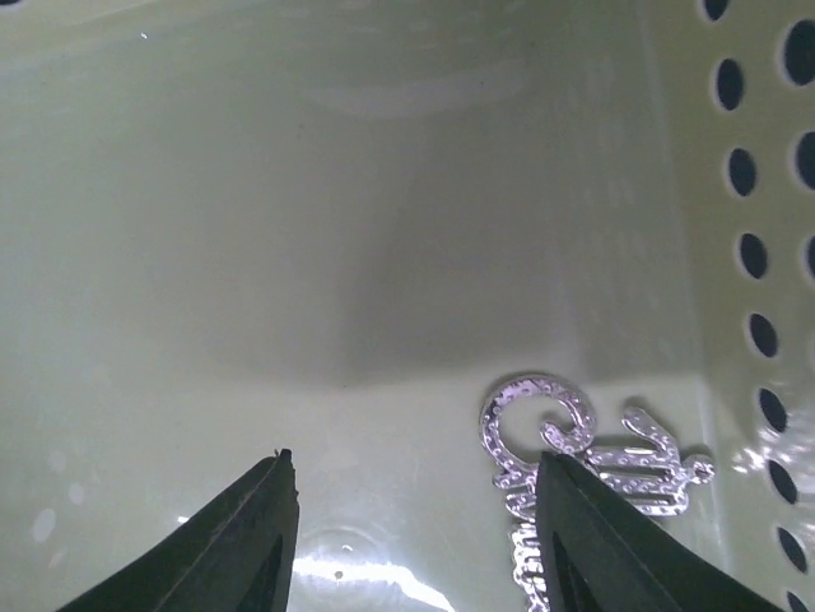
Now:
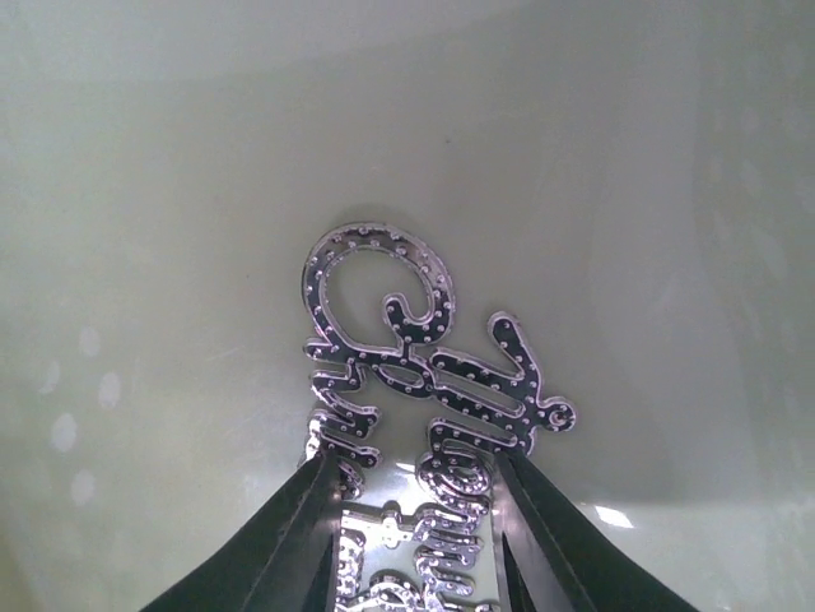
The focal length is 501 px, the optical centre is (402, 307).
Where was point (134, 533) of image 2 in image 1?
out of view
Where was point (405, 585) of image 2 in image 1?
out of view
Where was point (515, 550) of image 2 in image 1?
on the gripper
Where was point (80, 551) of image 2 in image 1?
out of view
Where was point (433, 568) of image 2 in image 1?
out of view
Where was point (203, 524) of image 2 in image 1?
out of view
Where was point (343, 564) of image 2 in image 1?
out of view
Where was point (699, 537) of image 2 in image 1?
out of view
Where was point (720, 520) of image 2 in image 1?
out of view
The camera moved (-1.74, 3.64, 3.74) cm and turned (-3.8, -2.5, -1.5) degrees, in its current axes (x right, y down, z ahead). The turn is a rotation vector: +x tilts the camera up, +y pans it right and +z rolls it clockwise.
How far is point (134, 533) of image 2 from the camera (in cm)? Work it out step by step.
In image 1: out of view, so can't triangulate
Depth by eye ≈ 10.6 cm
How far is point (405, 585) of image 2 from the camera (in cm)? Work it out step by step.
In image 1: out of view, so can't triangulate
Depth by eye ≈ 10.3 cm
